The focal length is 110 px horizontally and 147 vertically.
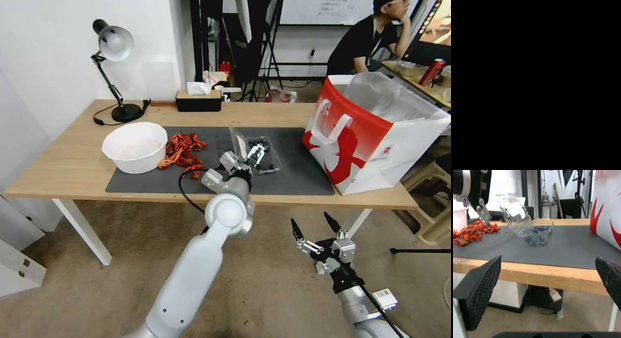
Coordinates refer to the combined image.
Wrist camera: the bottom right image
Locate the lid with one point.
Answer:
(513, 212)

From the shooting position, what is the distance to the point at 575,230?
0.502 metres

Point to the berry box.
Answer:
[537, 234]

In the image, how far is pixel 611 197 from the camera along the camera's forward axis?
0.281 meters

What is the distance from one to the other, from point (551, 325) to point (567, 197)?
2.241m

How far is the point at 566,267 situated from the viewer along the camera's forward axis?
0.753 ft

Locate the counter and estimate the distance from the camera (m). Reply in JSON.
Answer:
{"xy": [556, 275], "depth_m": 0.208}

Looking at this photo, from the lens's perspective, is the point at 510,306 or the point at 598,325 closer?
the point at 598,325

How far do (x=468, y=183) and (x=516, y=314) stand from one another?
3.771 ft

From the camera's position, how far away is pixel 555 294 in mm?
1242

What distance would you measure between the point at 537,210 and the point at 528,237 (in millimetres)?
1231

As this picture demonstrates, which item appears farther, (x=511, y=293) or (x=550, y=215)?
(x=550, y=215)

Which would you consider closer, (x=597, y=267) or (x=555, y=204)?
(x=597, y=267)

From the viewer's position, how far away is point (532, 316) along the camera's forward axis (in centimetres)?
116.6

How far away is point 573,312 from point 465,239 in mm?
1123

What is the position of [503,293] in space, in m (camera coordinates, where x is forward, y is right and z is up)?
(1.215, -0.360, -0.321)

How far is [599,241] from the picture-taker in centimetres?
35.5

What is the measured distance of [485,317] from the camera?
1205mm

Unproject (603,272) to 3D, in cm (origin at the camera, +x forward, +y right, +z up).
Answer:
(10.6, 6.3, -1.3)

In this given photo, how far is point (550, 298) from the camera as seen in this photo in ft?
4.109
